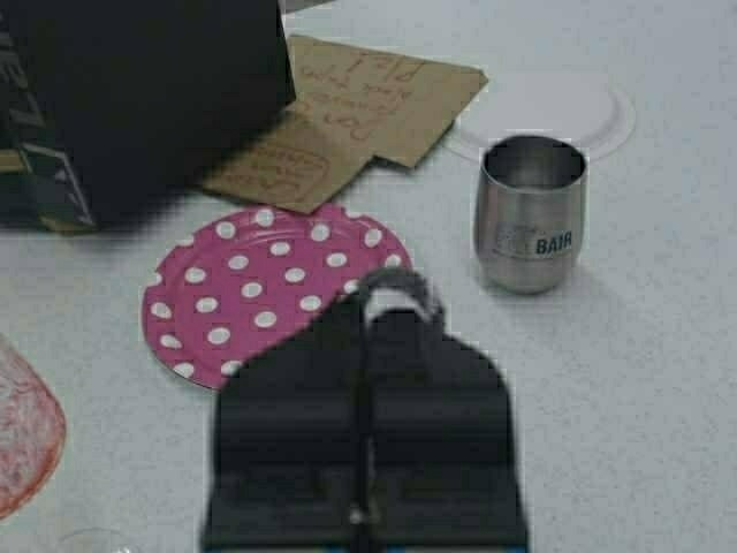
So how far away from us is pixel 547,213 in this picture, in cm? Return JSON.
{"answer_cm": 51}
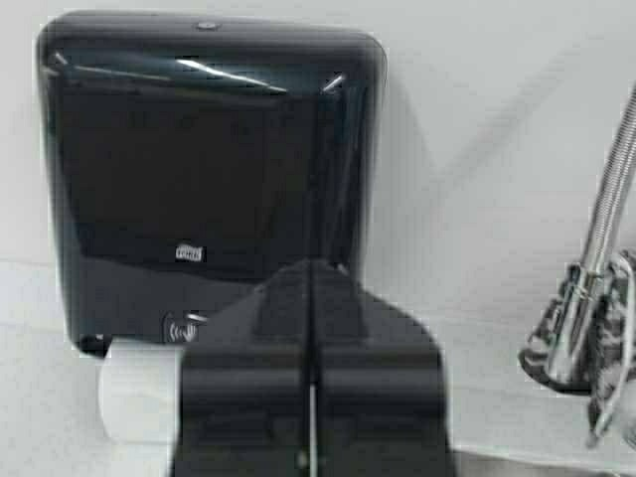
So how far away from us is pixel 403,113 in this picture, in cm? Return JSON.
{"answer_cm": 68}
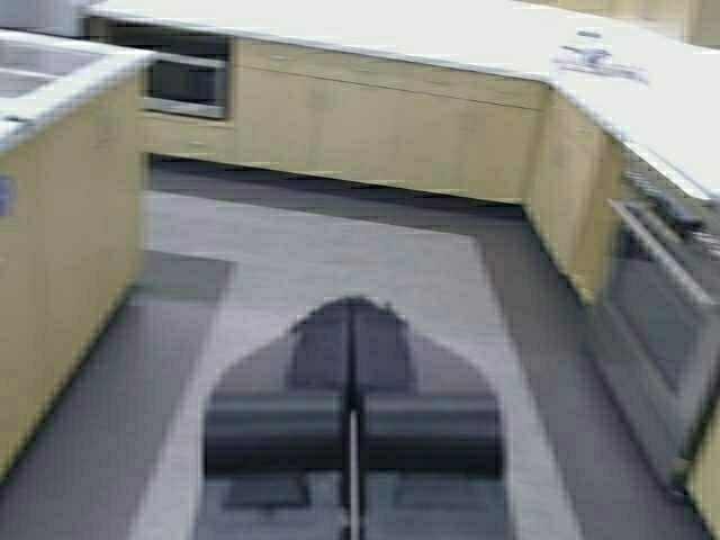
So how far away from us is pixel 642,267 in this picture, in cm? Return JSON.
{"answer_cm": 219}
